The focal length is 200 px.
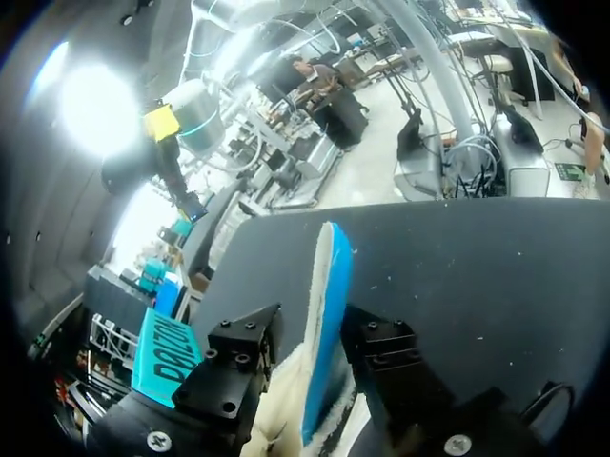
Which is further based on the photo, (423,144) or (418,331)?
(423,144)

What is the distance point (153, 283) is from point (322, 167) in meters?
1.922

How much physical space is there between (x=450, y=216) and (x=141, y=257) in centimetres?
623.9

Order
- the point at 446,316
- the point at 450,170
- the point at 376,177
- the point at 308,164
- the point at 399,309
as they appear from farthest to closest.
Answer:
the point at 308,164 > the point at 376,177 > the point at 450,170 > the point at 399,309 > the point at 446,316

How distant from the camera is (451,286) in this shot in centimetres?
14.0

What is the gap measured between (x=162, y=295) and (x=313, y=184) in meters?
1.625

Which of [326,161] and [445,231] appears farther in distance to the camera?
[326,161]

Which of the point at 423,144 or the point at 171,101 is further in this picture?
the point at 423,144

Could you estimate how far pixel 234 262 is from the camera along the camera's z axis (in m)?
0.496

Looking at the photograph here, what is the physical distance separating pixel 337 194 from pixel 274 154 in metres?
1.015

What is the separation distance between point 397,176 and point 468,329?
87.4 cm

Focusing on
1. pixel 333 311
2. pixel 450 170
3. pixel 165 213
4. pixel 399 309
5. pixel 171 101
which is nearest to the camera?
pixel 333 311

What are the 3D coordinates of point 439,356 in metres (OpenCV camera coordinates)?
(0.103, 0.097, 0.114)

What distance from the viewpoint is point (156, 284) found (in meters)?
1.360

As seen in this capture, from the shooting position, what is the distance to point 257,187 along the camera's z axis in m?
3.067

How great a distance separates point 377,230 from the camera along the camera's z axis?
0.235 metres

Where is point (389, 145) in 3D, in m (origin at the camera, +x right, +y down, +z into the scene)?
(0.688, -0.786, 1.552)

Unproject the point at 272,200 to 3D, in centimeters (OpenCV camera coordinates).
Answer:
(-49.5, -43.7, 251.9)

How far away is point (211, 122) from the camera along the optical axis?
33.5cm

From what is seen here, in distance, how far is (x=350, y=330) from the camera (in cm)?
8.4

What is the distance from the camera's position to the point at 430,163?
0.747 meters

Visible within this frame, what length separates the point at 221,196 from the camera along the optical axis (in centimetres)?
146.5

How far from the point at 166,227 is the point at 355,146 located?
4.963 metres
